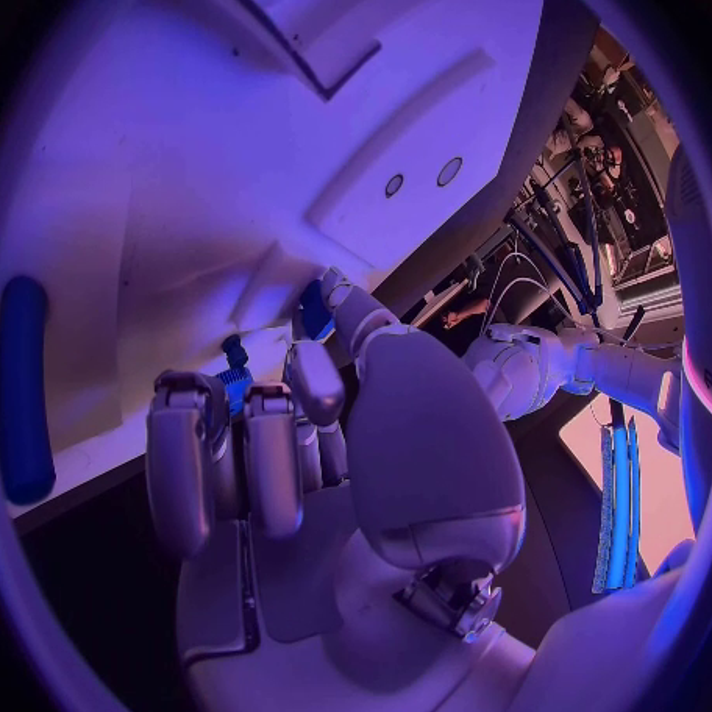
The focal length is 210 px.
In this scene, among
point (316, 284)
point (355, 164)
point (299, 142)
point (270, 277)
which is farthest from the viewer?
point (316, 284)

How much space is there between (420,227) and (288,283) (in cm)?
12.0

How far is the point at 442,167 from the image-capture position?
0.10 m

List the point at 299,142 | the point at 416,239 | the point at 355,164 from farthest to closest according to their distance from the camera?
the point at 416,239 → the point at 355,164 → the point at 299,142

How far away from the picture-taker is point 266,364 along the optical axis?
0.20 meters

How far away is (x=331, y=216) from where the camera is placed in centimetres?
9.1

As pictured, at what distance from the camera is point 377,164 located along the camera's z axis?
0.08 m

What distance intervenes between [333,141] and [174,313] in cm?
9.1

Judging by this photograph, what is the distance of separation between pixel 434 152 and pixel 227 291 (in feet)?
0.41

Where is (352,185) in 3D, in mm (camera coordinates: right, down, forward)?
(-2, -61, 83)

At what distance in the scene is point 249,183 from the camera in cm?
5.9

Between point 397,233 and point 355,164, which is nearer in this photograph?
point 355,164

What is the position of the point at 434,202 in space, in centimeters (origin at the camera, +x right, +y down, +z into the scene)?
(6.0, -9.4, 13.8)

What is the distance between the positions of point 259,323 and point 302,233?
54mm

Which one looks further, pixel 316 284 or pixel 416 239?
pixel 416 239

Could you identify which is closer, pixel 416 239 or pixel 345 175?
pixel 345 175

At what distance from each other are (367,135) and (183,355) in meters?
0.13

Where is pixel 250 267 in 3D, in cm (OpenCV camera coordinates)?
(-5.2, -3.5, 9.3)

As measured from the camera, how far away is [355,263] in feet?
0.51

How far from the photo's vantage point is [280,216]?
0.08 metres

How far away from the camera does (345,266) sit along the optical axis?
5.81 inches

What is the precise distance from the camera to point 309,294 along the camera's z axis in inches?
5.11

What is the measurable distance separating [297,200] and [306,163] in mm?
15
